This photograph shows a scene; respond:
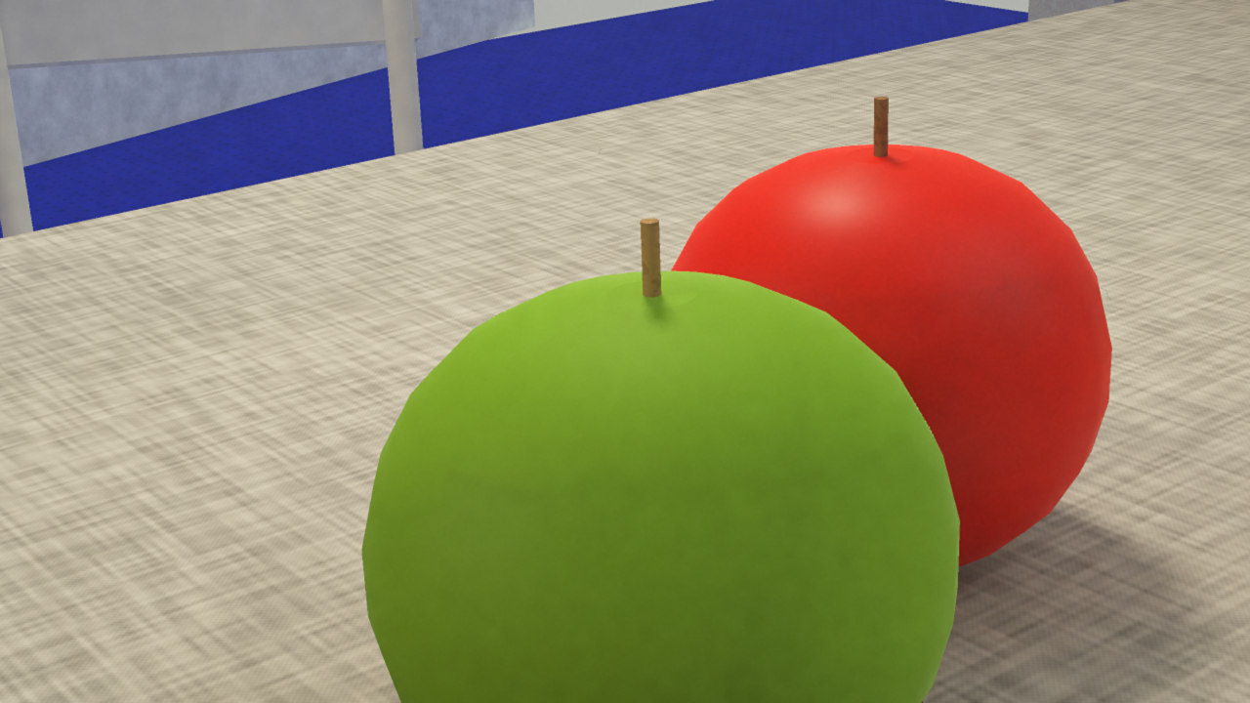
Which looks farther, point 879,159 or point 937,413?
point 879,159

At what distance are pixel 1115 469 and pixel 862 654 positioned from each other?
0.543ft

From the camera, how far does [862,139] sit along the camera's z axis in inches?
25.24

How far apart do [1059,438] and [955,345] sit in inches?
1.08

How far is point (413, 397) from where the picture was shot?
24.9 cm

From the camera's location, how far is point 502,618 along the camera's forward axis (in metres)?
0.221

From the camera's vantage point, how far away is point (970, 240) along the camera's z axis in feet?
0.979

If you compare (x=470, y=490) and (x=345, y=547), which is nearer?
(x=470, y=490)

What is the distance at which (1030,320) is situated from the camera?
29.7cm

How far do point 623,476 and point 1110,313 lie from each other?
0.274 metres

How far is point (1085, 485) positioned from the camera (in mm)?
367

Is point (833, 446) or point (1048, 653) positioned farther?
point (1048, 653)

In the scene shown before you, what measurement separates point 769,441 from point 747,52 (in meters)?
5.035

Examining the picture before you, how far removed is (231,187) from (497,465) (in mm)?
3862

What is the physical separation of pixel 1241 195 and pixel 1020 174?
0.228 feet

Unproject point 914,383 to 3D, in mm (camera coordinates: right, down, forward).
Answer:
(46, 5, 292)

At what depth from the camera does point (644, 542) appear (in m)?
0.216

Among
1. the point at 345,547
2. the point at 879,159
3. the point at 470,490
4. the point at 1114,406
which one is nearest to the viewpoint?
the point at 470,490

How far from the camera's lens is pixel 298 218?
0.572m

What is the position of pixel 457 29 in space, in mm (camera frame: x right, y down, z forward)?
(-493, -947, 5375)

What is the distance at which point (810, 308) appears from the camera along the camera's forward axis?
253 millimetres

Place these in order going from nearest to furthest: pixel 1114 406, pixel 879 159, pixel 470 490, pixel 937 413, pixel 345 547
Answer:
pixel 470 490 < pixel 937 413 < pixel 879 159 < pixel 345 547 < pixel 1114 406

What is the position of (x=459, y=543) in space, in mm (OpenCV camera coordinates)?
(-20, 24, 225)
